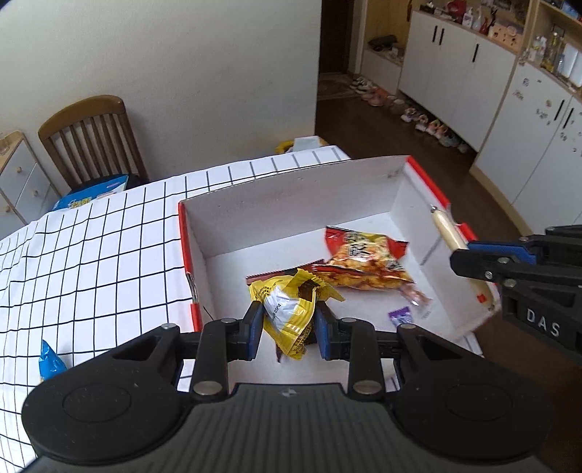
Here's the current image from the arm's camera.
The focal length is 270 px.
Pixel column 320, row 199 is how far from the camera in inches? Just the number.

13

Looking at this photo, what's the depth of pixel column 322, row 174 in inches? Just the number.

12

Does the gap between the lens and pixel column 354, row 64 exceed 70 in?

Yes.

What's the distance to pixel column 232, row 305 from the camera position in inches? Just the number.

12

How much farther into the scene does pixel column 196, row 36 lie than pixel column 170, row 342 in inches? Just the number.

25

